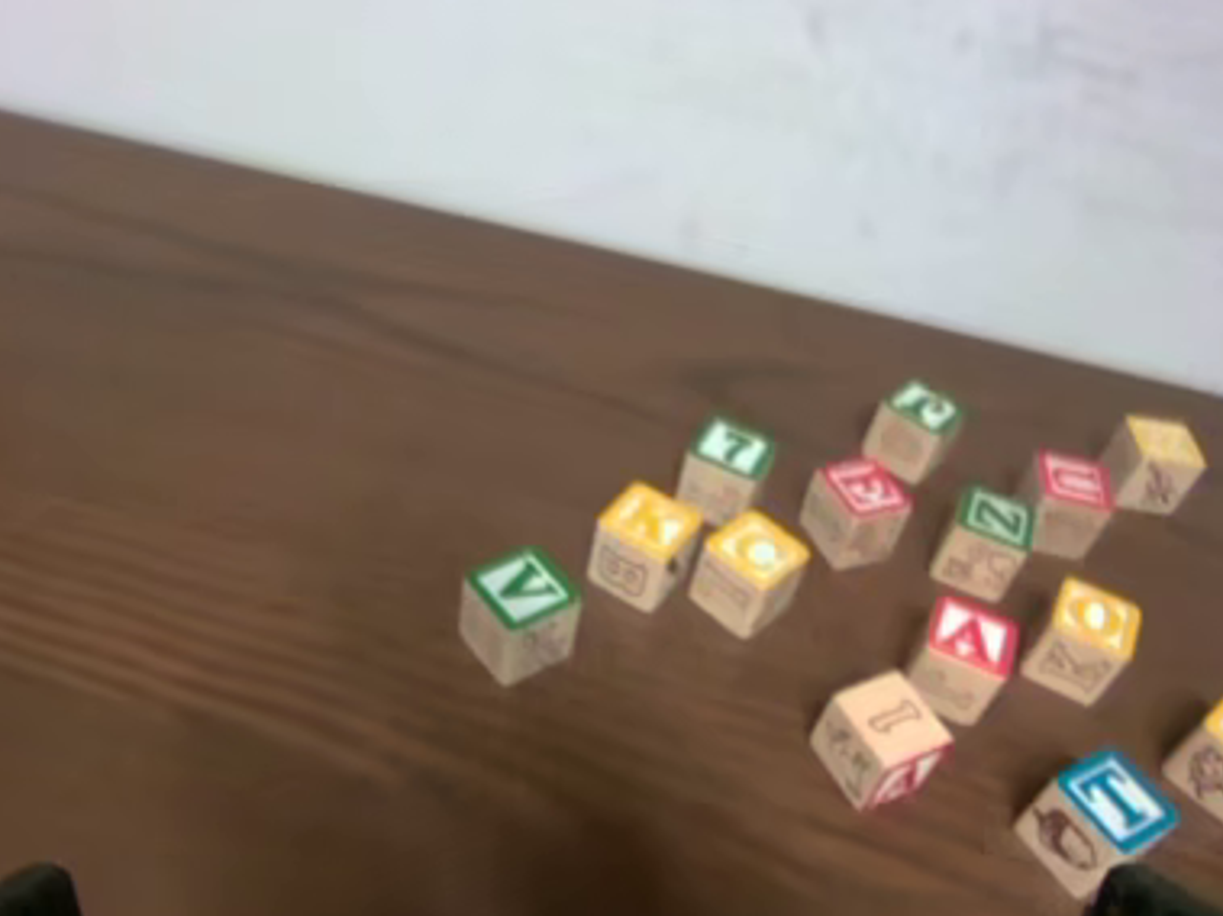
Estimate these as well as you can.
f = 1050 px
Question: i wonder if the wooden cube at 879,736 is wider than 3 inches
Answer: nope

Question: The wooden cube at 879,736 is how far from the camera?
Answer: 13.1 inches.

